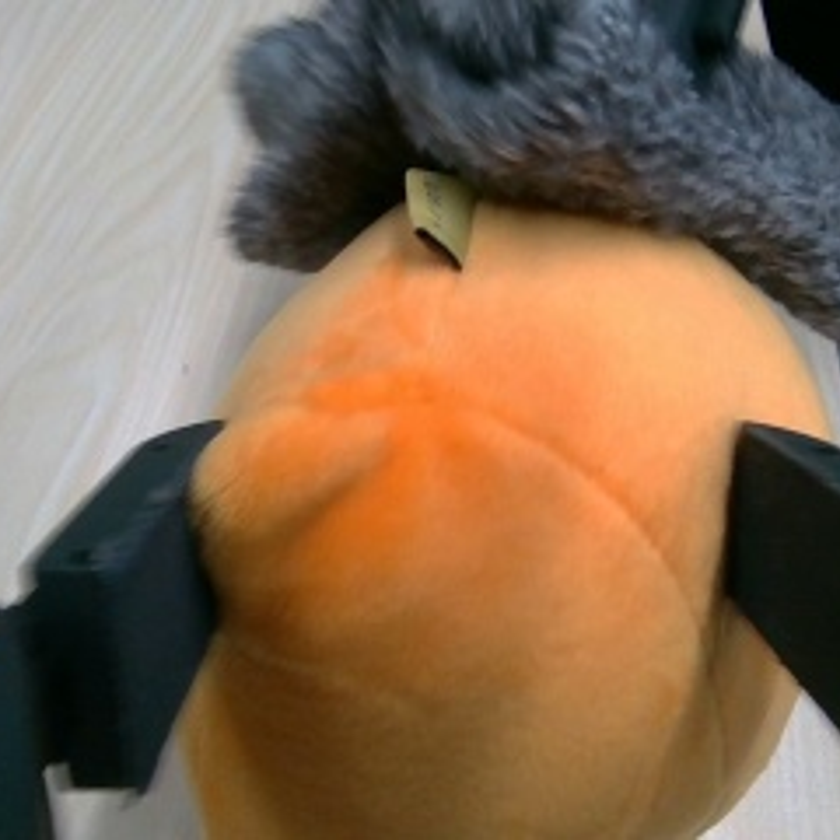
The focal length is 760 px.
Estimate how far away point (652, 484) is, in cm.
8.4
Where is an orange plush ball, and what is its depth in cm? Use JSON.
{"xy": [491, 673], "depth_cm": 7.8}
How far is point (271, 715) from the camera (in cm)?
8.5
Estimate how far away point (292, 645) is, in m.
0.08
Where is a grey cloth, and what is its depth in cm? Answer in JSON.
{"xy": [540, 96], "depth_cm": 10.5}
